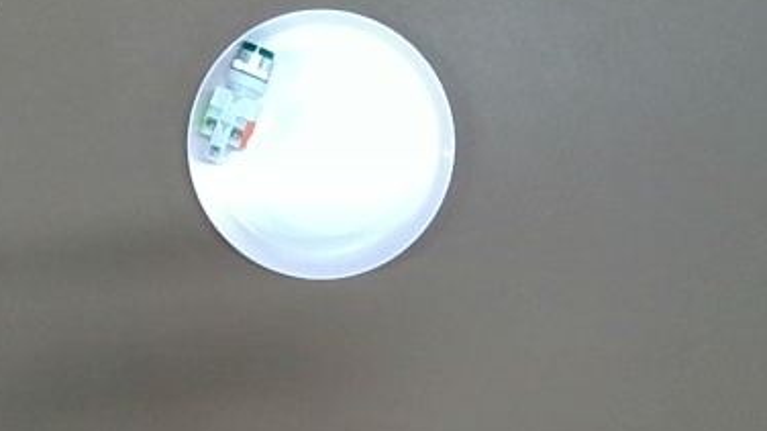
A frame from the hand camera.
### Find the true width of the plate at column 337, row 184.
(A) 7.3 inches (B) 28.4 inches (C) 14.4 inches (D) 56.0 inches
(A)

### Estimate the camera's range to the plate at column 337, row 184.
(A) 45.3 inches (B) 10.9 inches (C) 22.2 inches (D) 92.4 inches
(C)

